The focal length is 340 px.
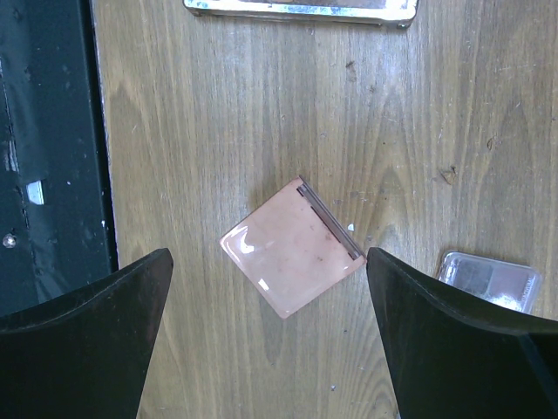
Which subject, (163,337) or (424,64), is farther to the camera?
(163,337)

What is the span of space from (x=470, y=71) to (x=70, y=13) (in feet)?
0.813

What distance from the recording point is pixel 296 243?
210 millimetres

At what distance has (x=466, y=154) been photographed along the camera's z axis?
19.7 centimetres

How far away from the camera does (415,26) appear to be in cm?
18.8

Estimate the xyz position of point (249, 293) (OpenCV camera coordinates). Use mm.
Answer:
(-22, 56, 234)

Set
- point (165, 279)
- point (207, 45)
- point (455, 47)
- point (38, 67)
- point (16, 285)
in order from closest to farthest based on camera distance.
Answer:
point (165, 279) → point (455, 47) → point (207, 45) → point (38, 67) → point (16, 285)

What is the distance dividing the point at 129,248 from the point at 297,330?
13.1cm

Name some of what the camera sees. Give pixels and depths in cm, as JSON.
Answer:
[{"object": "wooden bench", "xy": [218, 113], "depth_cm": 21.4}]

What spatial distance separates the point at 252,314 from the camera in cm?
23.7

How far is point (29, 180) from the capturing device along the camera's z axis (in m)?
0.243

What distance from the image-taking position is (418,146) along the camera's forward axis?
0.655 feet

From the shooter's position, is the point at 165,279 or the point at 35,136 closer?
the point at 165,279

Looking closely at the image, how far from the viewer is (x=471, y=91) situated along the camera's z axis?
0.190 meters

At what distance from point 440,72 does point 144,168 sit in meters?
0.192

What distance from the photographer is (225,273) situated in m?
0.234

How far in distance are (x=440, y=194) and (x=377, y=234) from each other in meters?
0.044

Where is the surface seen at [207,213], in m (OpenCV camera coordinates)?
(-0.049, 0.001, 0.228)
